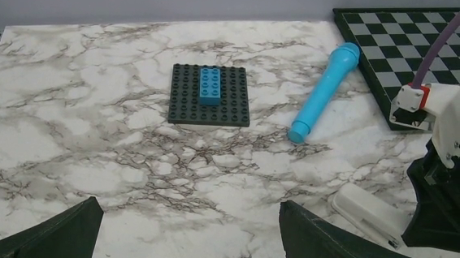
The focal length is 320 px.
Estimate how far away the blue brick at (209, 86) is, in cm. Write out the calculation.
Actual span ≈ 3.3 cm
Opposite edges: (199, 86), (220, 86)
Span in the image = 220 - 199 = 21 px
Distance from the camera = focal length * actual span / span in the image = 320 * 3.3 / 21 = 50.3 cm
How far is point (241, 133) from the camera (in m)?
0.496
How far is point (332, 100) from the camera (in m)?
0.543
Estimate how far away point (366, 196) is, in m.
0.403
